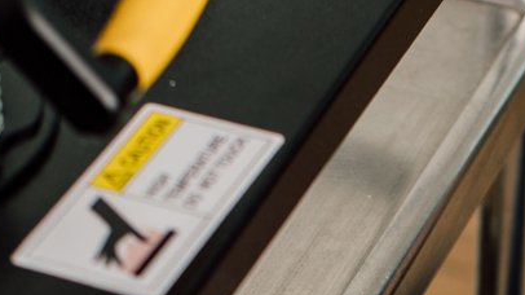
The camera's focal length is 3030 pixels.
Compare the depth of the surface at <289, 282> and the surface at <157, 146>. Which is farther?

the surface at <289, 282>

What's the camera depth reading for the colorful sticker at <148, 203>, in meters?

1.130 m

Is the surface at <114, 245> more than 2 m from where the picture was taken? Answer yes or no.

no

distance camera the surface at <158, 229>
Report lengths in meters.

1.124 m

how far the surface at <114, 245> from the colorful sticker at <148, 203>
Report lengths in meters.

0.027 m

